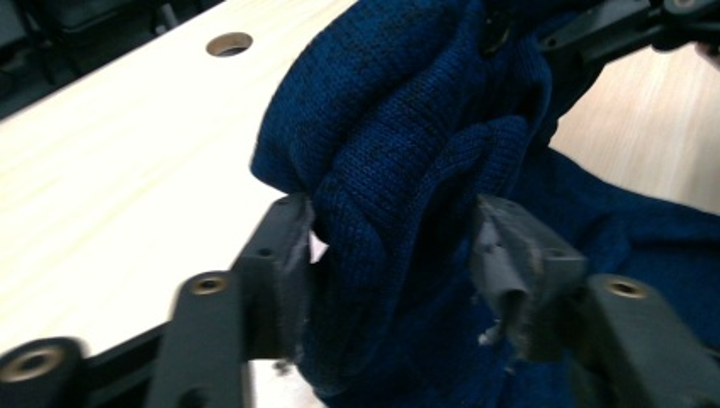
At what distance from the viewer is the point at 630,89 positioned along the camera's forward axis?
1.052 ft

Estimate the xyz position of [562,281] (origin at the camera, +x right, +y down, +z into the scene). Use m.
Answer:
(0.039, 0.015, 0.071)

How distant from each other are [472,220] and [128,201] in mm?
259

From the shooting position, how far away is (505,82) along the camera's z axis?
13.3 cm

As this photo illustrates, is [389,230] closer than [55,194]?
Yes

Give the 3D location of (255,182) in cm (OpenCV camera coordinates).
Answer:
(-7.7, -1.6, 27.2)

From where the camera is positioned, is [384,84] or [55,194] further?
[55,194]

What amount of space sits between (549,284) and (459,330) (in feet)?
0.36

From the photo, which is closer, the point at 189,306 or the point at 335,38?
the point at 189,306

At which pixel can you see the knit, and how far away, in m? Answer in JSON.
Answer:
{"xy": [399, 128], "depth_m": 0.107}

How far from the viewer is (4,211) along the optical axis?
0.875 ft

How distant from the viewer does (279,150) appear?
117 mm

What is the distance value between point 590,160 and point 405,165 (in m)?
0.23

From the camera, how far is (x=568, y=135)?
0.29 m

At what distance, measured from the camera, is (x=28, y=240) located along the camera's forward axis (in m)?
0.25

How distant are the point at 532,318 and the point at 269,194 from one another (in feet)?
0.71

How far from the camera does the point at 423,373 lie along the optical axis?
170mm

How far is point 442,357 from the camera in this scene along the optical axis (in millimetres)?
172
